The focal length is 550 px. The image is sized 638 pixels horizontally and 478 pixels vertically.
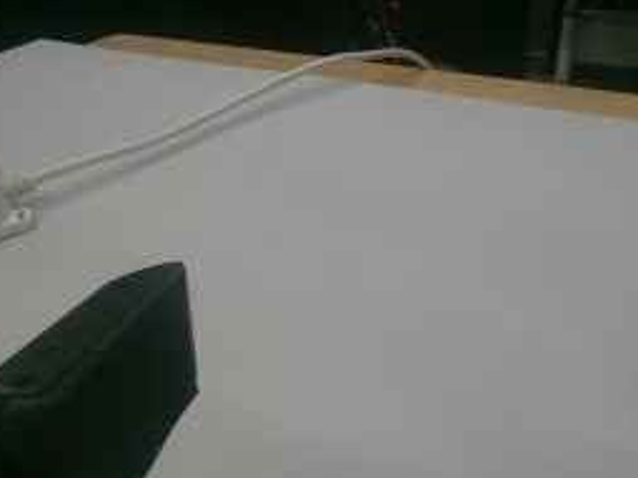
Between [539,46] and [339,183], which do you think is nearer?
[339,183]

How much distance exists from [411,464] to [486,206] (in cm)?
16.5

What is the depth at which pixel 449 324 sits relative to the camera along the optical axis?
23.4 cm

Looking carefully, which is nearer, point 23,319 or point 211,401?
point 211,401

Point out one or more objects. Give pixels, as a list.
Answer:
- cord (221, 106)

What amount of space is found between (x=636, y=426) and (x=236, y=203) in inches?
9.41

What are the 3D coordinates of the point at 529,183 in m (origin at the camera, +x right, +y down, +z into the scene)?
(0.126, -0.033, 0.317)

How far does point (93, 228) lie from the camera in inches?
12.99

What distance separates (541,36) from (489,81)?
54.53 inches

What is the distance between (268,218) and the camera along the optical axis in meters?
0.318

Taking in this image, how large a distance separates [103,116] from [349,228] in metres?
0.274

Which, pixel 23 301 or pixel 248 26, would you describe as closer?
pixel 23 301

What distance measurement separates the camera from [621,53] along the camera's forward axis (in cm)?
162.4

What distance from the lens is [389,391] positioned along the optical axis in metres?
0.210

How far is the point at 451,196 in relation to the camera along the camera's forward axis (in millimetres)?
315

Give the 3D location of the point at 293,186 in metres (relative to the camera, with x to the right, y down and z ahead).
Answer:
(-0.015, -0.033, 0.345)

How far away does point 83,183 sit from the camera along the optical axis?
1.235 ft

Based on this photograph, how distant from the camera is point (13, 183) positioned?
349 millimetres
